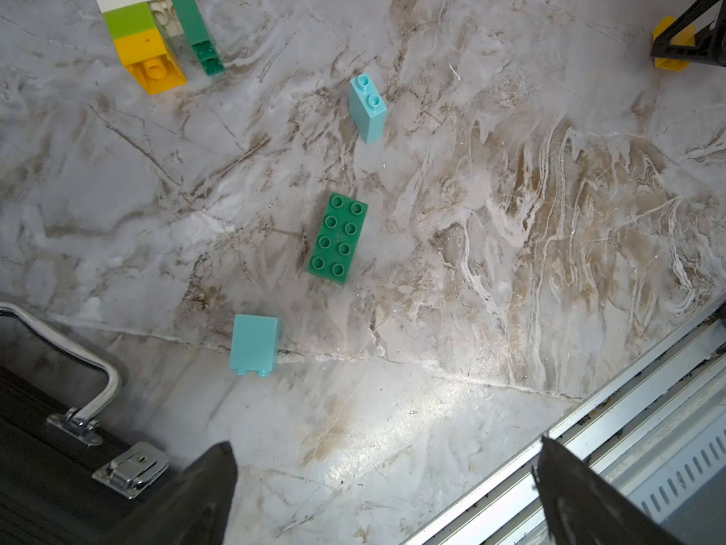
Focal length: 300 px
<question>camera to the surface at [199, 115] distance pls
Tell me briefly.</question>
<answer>Roughly 27.1 cm.</answer>
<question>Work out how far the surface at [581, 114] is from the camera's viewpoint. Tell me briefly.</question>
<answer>Approximately 29.2 cm.</answer>
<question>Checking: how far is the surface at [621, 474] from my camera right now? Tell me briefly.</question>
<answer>I'd estimate 25.6 cm.</answer>
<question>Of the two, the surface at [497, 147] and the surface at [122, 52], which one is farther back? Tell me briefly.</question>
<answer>The surface at [497, 147] is further away.</answer>
